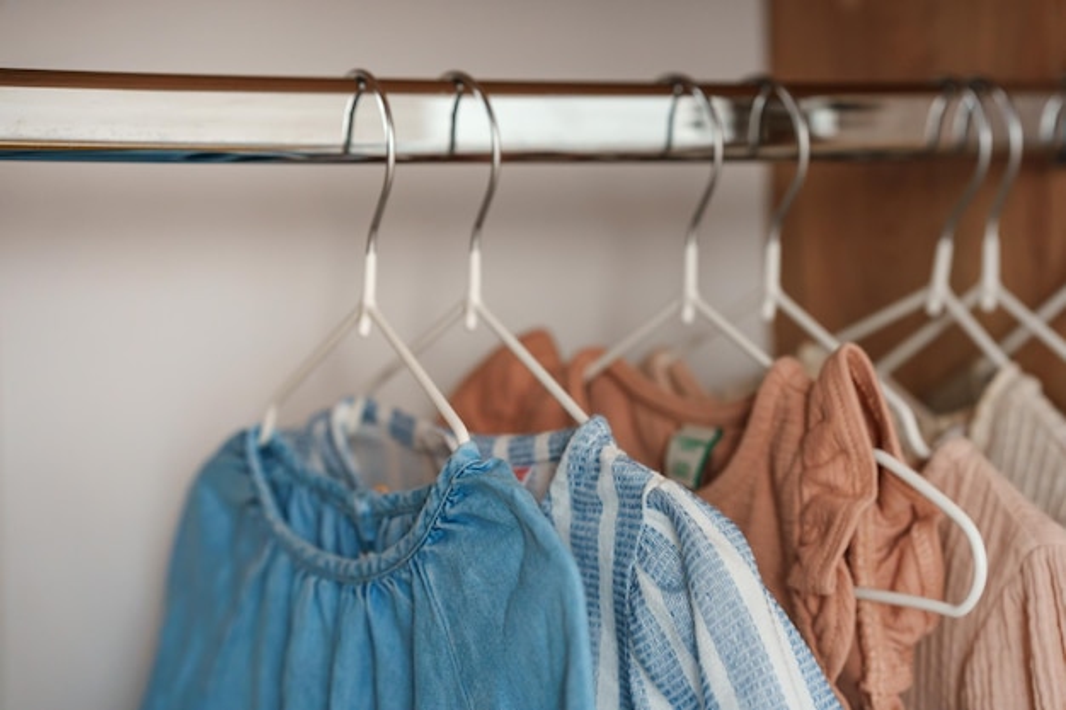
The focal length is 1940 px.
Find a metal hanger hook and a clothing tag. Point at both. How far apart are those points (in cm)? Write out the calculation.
Metal hanger hook: at (385, 186), depth ~ 79.0 cm
Clothing tag: at (690, 453), depth ~ 86.6 cm
Gap across the image ~ 17.3 cm
Depth gap = 86.6 - 79.0 = 7.6 cm
Distance = sqrt(gap across the image**2 + depth gap**2) = sqrt(17.3**2 + 7.6**2) = 18.9 cm
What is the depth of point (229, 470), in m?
0.903
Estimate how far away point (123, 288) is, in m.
0.962
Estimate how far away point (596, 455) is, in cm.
75.7
